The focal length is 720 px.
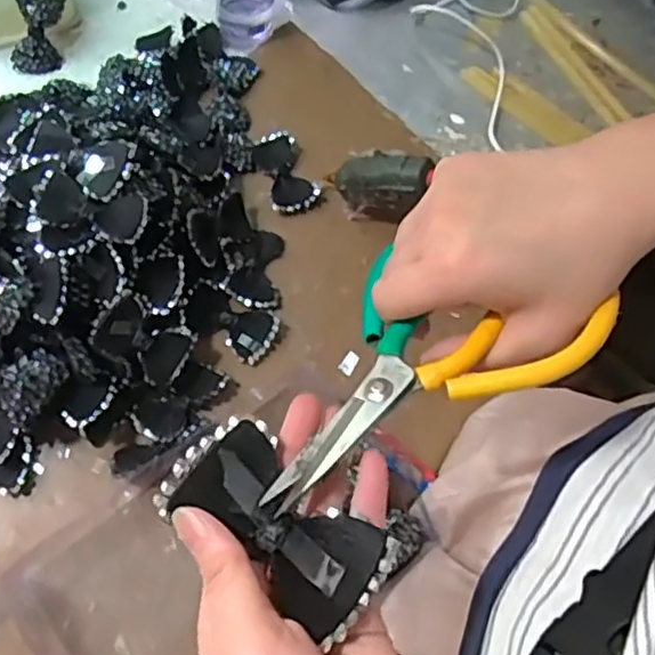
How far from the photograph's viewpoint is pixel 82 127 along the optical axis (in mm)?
634

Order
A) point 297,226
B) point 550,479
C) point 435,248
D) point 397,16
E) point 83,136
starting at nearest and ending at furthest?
1. point 435,248
2. point 550,479
3. point 83,136
4. point 297,226
5. point 397,16

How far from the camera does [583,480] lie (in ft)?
1.30

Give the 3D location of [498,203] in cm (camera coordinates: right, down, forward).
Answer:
(7.2, -5.4, 31.2)

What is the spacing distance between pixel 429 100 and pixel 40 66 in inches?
18.16

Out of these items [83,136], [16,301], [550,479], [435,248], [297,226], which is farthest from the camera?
[297,226]

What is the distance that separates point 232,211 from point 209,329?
0.393ft

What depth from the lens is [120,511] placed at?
0.62 meters

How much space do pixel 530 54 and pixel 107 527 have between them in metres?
0.73

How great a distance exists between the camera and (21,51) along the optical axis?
2.493 feet

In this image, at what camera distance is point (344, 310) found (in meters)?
0.73

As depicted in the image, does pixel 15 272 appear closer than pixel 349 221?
Yes

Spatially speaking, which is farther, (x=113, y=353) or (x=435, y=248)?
(x=113, y=353)

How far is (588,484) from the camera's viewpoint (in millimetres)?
396

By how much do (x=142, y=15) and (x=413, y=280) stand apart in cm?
68.1

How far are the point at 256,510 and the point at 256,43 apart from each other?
677 mm

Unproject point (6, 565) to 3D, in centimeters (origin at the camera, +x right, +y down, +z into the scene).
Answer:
(-27.2, 20.0, 60.3)

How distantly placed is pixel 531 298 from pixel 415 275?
0.05 m

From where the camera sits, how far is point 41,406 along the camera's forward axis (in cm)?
57.4

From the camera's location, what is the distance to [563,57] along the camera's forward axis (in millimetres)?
891

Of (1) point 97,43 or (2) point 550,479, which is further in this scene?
(1) point 97,43

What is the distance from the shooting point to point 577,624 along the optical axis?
350 mm

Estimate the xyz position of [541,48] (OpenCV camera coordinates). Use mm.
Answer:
(265, -349, 898)
